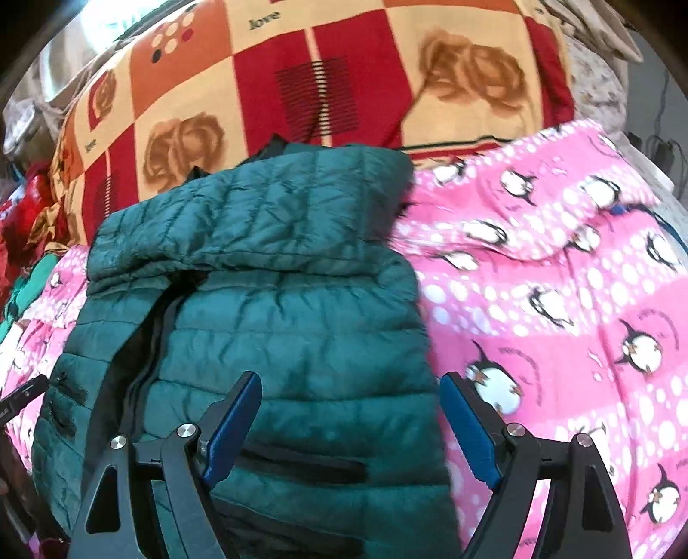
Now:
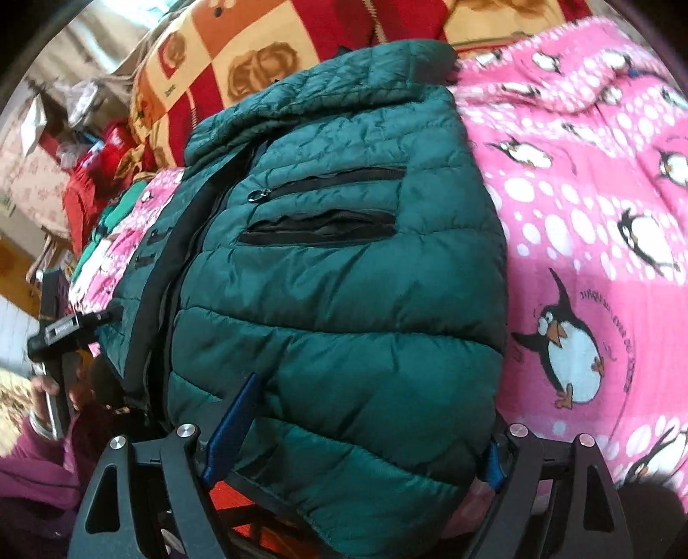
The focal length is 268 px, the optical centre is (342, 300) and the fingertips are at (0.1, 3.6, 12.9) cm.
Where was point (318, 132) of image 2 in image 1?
[241, 320]
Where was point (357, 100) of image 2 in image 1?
[290, 267]
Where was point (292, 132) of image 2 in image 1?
[205, 299]
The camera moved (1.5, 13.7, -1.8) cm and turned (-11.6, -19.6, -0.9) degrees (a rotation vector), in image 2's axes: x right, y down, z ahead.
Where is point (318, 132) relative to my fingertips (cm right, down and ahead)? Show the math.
In image 1: (241, 320)
Lens distortion: too large to triangulate
Depth by eye ~ 22.2 cm
Right of the camera ~ -2.3 cm
Down from the camera ~ -16.4 cm
Offset = (right, down, depth) - fingertips = (-2.3, -16.4, 22.2) - (0.1, 3.6, 12.9) = (-2.4, -20.0, 9.3) cm
Is that point where the fingertips would close? no
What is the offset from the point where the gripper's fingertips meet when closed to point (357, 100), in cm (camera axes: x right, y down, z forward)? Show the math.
In image 1: (290, 267)
Lens distortion: too large to triangulate
Depth by eye ~ 21.7 cm
Right of the camera ~ 1.5 cm
Down from the camera ~ -20.5 cm
Offset = (right, down, depth) - fingertips = (1.5, -20.5, 21.7) - (0.1, 3.6, 12.9) = (1.4, -24.1, 8.8) cm
Is that point where the fingertips would close? no
